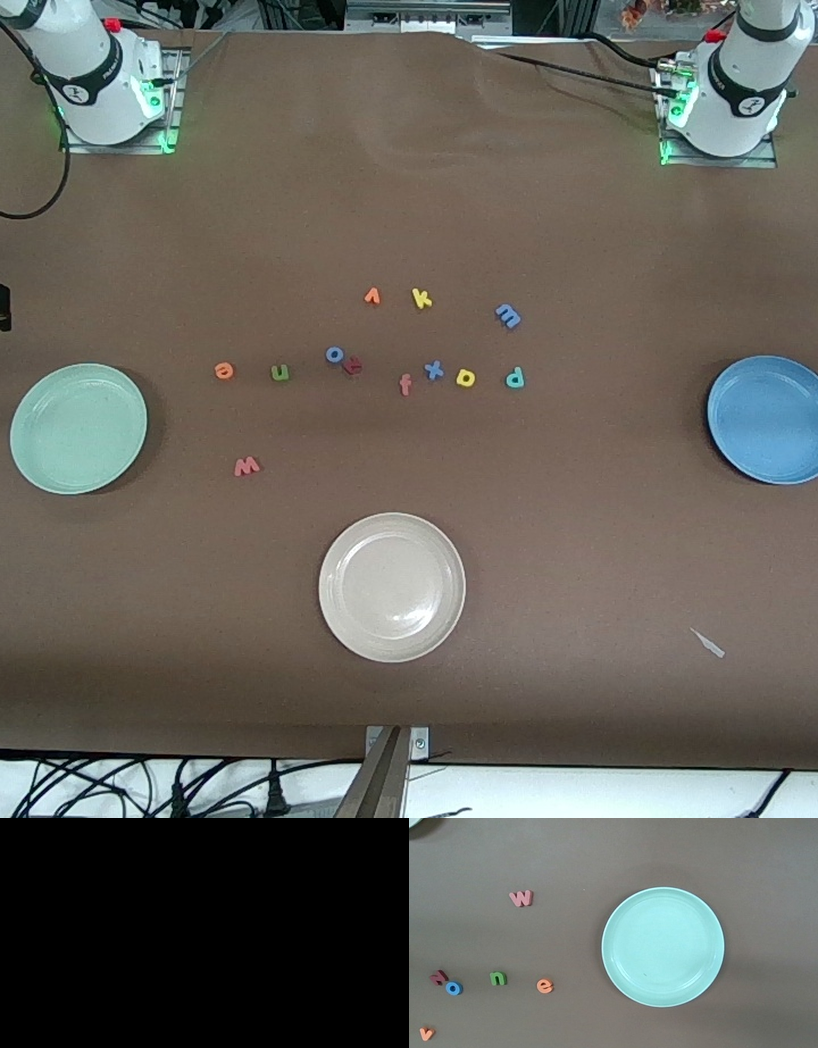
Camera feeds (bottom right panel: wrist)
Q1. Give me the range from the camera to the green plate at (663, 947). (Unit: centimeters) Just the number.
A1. 49.7

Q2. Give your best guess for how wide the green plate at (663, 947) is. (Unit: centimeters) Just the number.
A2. 19.9

